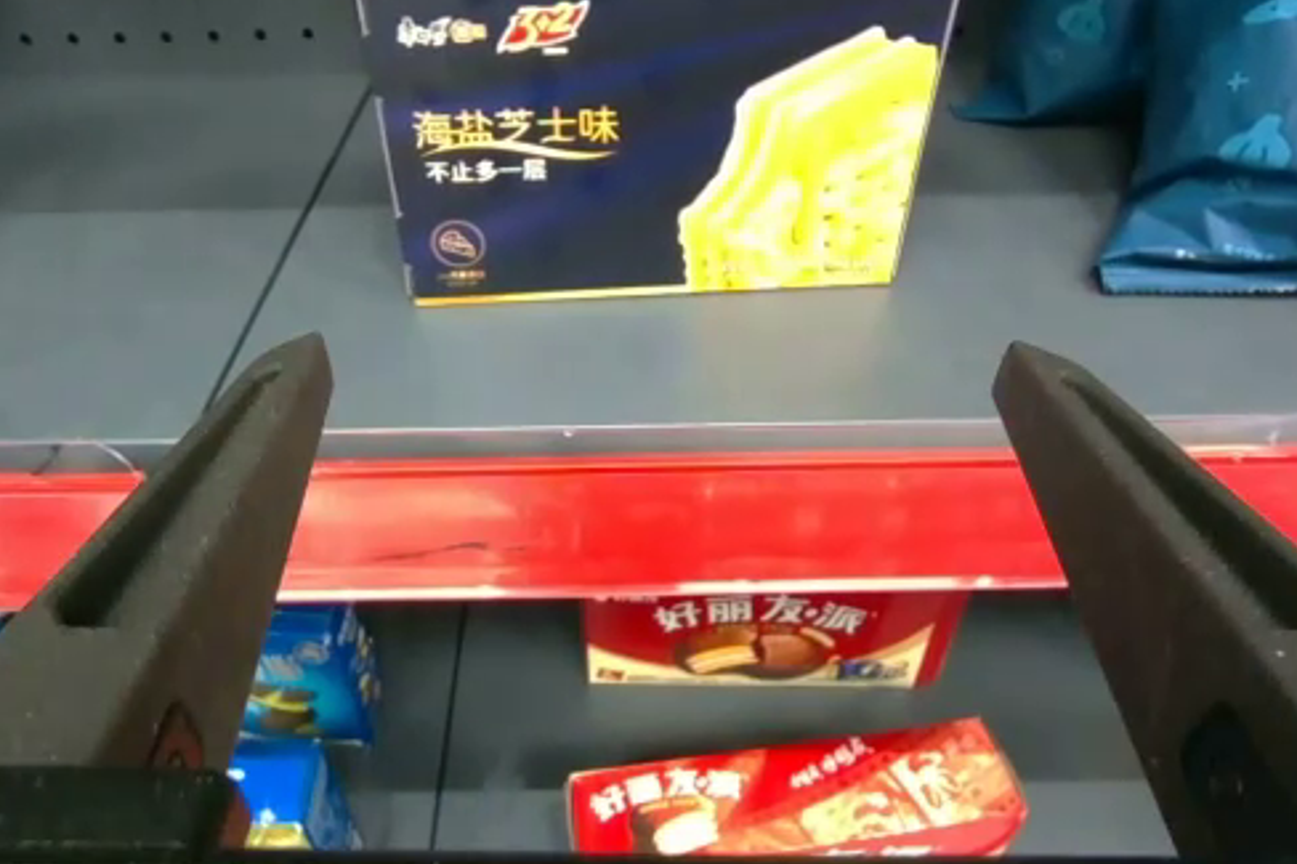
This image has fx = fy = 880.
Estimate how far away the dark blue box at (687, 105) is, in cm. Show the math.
Actual span ≈ 17.6 cm
Edge pixels: (381, 119), (933, 95)
Span in pixels = √((933 − 381)² + (119 − 95)²) = 553 px
Depth = focal length × actual span ÷ span in pixels = 880 × 17.6 ÷ 553 = 28.0 cm
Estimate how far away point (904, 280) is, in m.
0.303
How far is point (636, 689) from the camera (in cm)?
65.1
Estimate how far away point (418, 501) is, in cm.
24.3
